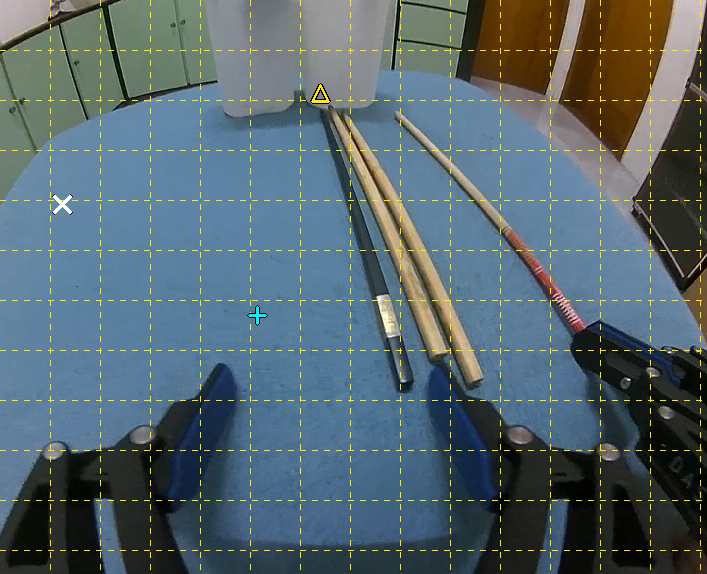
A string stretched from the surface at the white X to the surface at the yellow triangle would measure 236 millimeters.
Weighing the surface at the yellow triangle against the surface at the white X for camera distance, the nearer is the surface at the white X.
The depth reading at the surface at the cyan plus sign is 137 millimeters.
